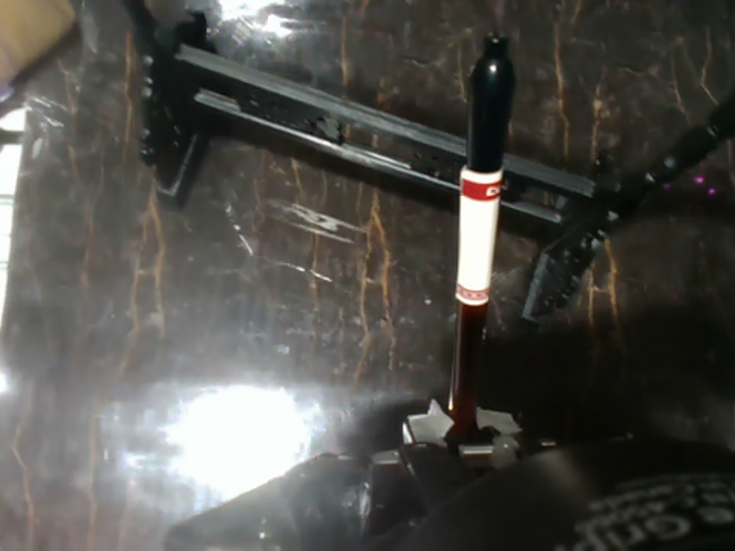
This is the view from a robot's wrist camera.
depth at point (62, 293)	17.2 in
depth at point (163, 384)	17.0 in
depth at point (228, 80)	13.7 in
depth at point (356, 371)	17.3 in
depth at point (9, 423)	16.6 in
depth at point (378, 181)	18.3 in
